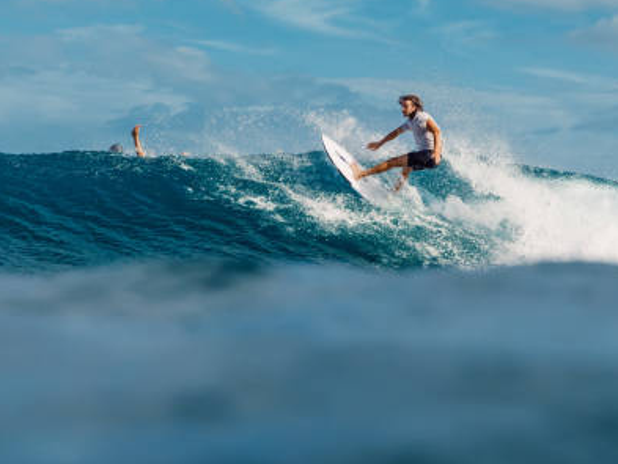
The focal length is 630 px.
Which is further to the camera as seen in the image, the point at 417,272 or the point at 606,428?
the point at 417,272

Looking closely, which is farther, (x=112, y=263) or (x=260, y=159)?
(x=260, y=159)

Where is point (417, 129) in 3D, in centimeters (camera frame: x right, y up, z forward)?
(202, 190, 1156)

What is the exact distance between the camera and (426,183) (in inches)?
575

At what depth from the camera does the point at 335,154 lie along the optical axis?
40.8ft

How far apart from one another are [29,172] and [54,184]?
1411 mm

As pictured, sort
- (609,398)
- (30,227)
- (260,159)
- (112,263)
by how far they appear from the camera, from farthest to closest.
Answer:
1. (260,159)
2. (30,227)
3. (112,263)
4. (609,398)

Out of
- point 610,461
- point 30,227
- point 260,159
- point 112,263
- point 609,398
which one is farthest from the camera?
point 260,159

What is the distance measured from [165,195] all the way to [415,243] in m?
4.93

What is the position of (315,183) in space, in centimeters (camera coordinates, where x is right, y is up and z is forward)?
(15, 102, 1322)

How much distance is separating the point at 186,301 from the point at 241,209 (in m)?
5.48

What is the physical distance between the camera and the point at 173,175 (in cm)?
1354

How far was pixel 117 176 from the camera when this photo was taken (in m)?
13.6

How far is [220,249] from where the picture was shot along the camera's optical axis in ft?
30.3

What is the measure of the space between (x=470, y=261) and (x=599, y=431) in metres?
6.40

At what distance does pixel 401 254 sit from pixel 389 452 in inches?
259

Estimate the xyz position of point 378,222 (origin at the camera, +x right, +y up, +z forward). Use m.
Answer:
(1.24, 0.17, 11.12)

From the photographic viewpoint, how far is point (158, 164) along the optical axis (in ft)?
47.4

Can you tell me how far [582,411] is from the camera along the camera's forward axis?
10.8 feet

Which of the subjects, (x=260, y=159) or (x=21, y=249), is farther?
(x=260, y=159)

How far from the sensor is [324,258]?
29.2ft

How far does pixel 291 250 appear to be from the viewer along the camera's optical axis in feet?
30.4

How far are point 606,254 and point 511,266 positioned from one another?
2.26m
